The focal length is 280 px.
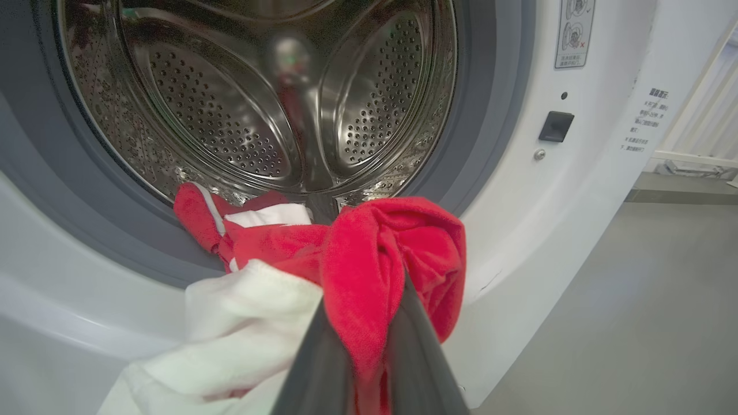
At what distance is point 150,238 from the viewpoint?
0.205 metres

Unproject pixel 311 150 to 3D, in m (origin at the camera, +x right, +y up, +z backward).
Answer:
(-0.111, 0.131, -0.535)

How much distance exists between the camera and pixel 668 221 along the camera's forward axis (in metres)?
1.187

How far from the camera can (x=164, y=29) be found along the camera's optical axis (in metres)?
0.398

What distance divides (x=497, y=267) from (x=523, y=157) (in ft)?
0.364

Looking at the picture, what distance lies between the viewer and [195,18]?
0.394 meters

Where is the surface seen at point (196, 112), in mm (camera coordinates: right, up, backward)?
(-295, 182, -472)

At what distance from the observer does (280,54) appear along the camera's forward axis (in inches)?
16.98

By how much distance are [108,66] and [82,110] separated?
10.11 inches

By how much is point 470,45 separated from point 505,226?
155mm

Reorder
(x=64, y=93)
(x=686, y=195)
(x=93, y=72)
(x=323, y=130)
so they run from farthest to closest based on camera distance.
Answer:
1. (x=686, y=195)
2. (x=323, y=130)
3. (x=93, y=72)
4. (x=64, y=93)

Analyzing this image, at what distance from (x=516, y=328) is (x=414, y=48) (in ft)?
1.516

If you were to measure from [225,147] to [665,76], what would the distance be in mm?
573

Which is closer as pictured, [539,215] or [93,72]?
[539,215]

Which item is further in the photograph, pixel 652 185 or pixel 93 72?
pixel 652 185

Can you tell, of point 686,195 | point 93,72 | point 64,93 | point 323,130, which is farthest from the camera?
point 686,195

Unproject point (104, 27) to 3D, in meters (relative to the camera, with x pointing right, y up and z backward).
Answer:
(-0.364, 0.263, -0.361)

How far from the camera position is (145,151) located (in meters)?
0.403

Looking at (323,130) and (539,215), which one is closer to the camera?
(539,215)

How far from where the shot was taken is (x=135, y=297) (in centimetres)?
21.5

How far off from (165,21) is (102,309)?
1.345 feet

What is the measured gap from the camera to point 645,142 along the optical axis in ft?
0.709

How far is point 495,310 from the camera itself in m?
0.302
